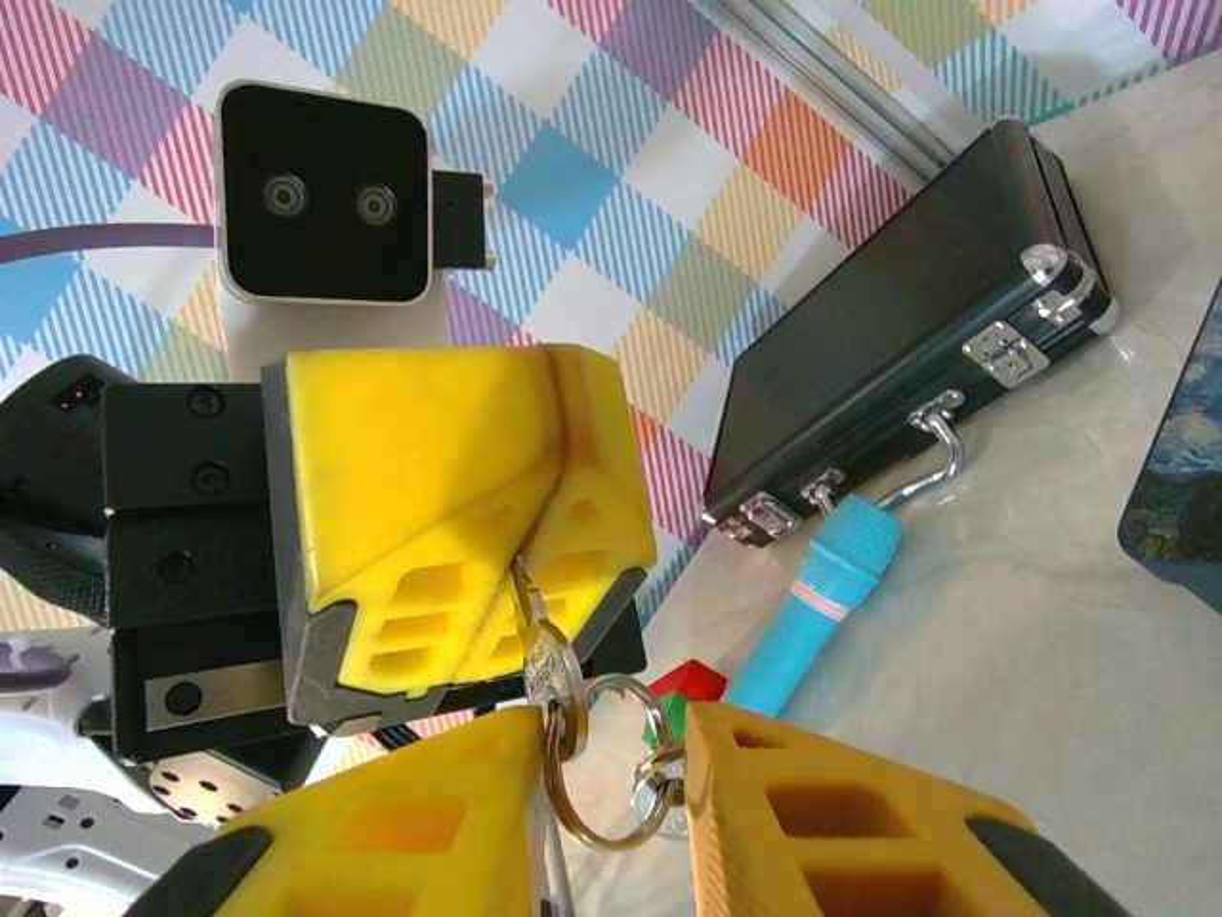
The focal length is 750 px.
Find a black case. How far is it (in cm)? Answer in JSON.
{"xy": [978, 287], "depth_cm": 41.1}
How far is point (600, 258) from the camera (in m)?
0.738
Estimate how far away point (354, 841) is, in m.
0.067
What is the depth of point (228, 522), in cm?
13.8
